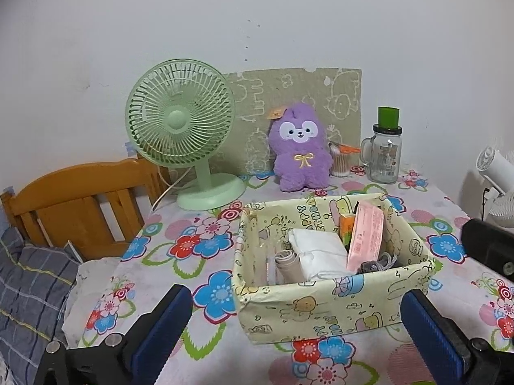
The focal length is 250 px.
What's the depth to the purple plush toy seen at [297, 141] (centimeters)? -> 55.8 centimeters
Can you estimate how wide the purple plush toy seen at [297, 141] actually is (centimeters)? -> 12.4 centimeters
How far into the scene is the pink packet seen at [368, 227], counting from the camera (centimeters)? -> 30.6 centimeters
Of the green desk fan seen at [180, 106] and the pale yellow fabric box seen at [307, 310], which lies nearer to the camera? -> the pale yellow fabric box
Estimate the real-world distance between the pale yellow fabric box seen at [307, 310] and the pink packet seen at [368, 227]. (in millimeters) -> 140 millimeters
